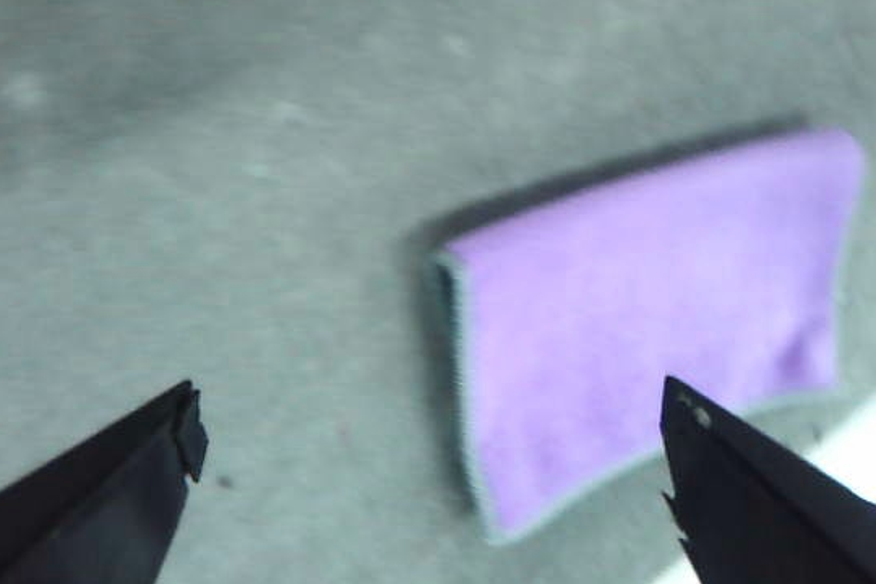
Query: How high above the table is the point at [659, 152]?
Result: 0 mm
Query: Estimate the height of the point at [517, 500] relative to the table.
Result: 18 mm
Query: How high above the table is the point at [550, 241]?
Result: 20 mm
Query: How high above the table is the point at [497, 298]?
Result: 22 mm
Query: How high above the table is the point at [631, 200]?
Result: 17 mm
